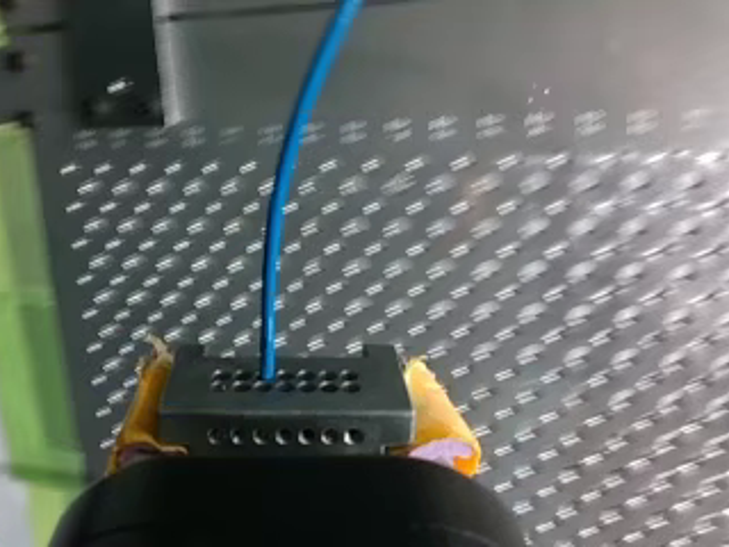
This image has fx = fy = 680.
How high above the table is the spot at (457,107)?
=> ~0.0 cm
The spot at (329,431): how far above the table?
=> ~22.5 cm
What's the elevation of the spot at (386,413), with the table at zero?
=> ~22.3 cm
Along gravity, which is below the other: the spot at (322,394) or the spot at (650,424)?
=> The spot at (650,424)
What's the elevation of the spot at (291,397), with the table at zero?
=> ~22.3 cm
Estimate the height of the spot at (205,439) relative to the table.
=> ~23.1 cm
